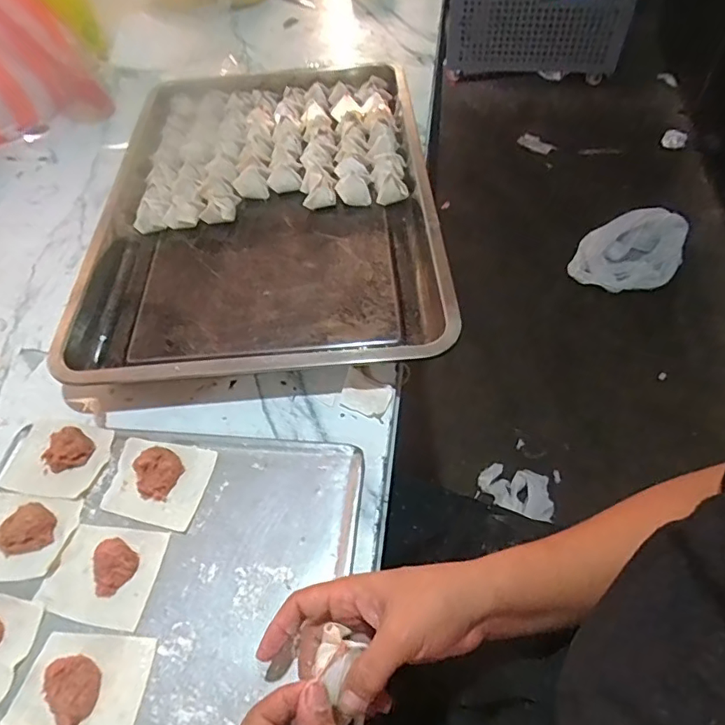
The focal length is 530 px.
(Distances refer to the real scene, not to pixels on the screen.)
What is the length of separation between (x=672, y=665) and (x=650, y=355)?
1354 millimetres

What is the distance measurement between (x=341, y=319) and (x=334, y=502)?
0.710 ft

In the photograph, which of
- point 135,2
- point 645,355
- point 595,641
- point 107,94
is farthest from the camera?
point 645,355

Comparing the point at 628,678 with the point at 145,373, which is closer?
the point at 628,678

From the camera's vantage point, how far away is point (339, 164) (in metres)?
0.697

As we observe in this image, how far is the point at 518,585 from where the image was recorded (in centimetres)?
33.5

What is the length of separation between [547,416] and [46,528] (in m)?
1.225

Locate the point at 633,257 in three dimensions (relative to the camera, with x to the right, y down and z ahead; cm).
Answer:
(74.1, -28.6, 146.0)

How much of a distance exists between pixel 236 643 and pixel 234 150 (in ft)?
2.034

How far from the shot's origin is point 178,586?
1.377 feet

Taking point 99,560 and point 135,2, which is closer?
point 99,560

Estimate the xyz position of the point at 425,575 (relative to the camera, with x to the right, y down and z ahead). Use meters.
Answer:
(0.041, 0.137, 0.343)

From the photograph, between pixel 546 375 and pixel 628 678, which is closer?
pixel 628 678

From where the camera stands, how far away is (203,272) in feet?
2.084

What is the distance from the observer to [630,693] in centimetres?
23.6

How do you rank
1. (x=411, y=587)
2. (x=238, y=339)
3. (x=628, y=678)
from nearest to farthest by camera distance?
(x=628, y=678) < (x=411, y=587) < (x=238, y=339)

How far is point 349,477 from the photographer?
45.4cm

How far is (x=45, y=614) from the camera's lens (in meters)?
0.410

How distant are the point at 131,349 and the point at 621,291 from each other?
1.319 meters

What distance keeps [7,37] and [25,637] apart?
2.737 feet

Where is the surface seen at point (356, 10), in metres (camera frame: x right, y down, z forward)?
(-0.012, -0.702, 1.065)

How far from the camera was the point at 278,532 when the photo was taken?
1.431 ft

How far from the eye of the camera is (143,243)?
67.7 centimetres
